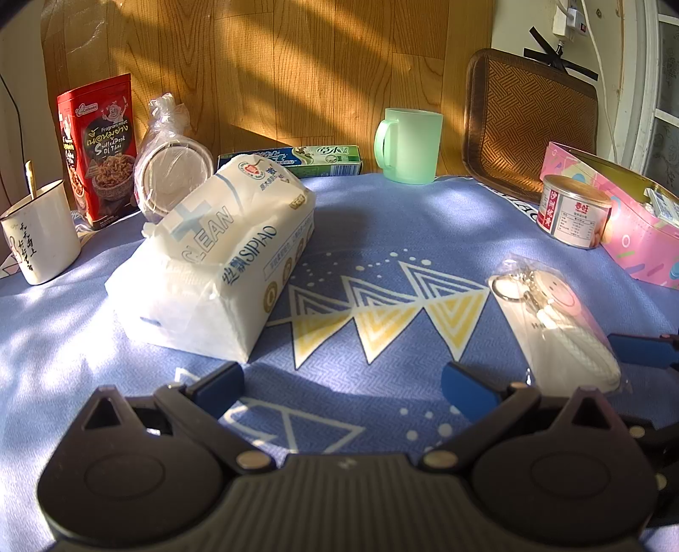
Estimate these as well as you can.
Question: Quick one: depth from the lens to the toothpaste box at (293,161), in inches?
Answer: 15.8 inches from the camera.

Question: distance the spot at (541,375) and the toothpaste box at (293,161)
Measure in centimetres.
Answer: ~38.3 centimetres

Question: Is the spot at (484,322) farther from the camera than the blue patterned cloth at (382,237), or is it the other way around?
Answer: Probably the blue patterned cloth at (382,237).

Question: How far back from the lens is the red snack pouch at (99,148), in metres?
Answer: 0.261 metres from the camera.

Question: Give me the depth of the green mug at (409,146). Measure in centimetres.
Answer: The depth is 37.3 centimetres.

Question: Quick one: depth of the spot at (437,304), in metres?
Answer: 0.196 metres.

